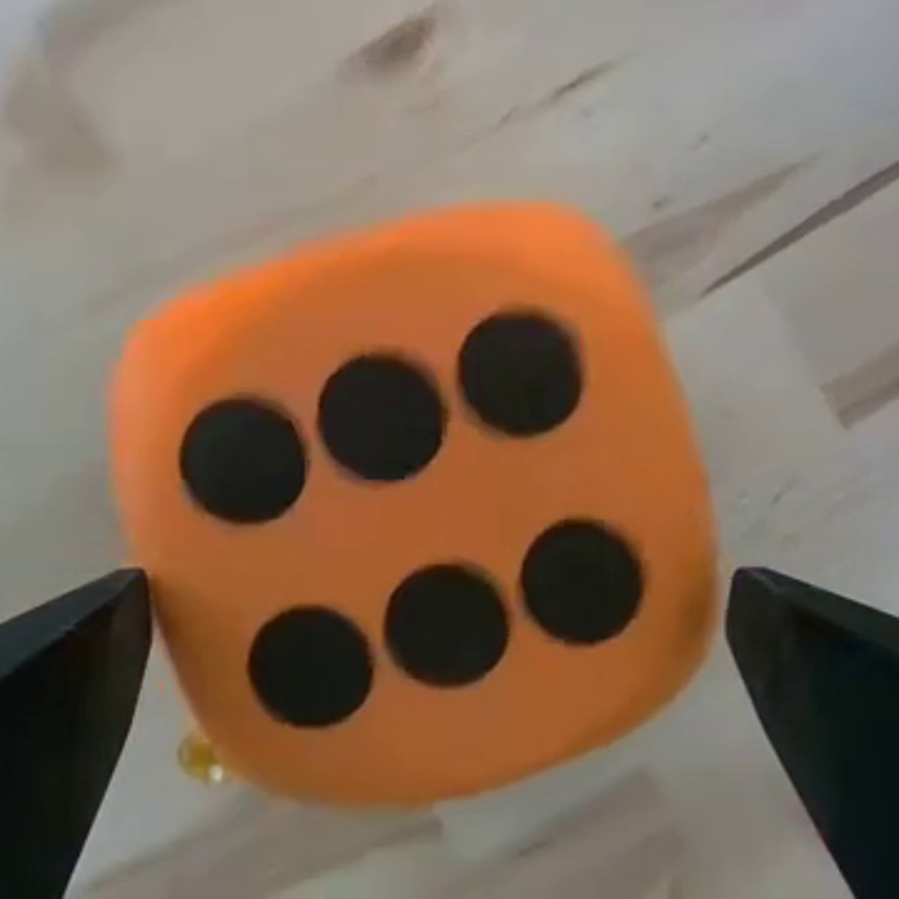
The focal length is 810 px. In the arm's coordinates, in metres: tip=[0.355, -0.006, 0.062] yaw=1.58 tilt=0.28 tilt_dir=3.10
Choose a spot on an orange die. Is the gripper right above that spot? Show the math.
Orange die: at (410, 500)
Where the gripper would land: (446, 597)
Error right in the picture ≈ -0.006 m
Error up in the picture ≈ 0.014 m
Picture right, in the arm's axes = (cos(yaw), sin(yaw)) = (cos(1.58), sin(1.58)) = (-0.009, 1.000)
Picture up, in the arm's axes = (-sin(yaw), cos(yaw)) = (-1.000, -0.009)
Move = error right × picture right + error up × picture up = -0.006 × (-0.009, 1.000) + 0.014 × (-1.000, -0.009) = (-0.014, -0.006) m
New position = tip + move = (0.355, -0.006) + (-0.014, -0.006) = (0.341, -0.012) m
Length of the move = √((-0.014)² + (-0.006)²) = 0.015 m
Lined up (within 0.02 m)? 0.015 < 0.02, so yes
